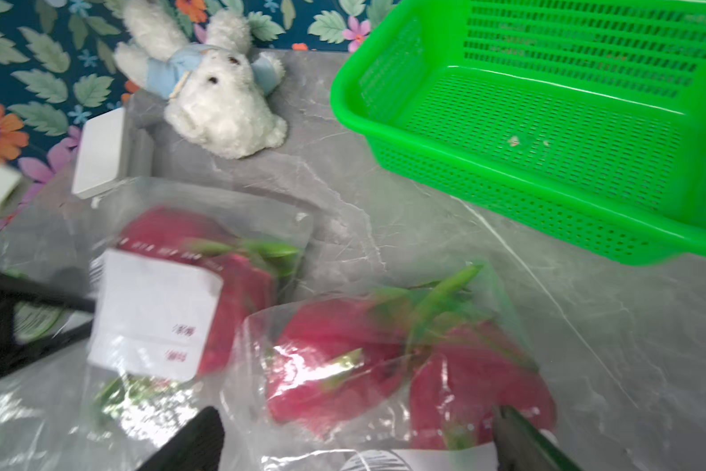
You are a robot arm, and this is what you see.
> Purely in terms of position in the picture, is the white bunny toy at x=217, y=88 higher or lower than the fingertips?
In the picture, the white bunny toy at x=217, y=88 appears higher than the fingertips.
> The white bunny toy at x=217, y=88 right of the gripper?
no
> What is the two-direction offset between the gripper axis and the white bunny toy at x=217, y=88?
Aligning the claw with the white bunny toy at x=217, y=88 in gripper coordinates takes 16.3 centimeters left and 9.2 centimeters up.
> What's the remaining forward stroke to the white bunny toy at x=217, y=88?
Along the gripper's pointing direction, the white bunny toy at x=217, y=88 lies ahead of the fingertips by 35.4 centimeters.
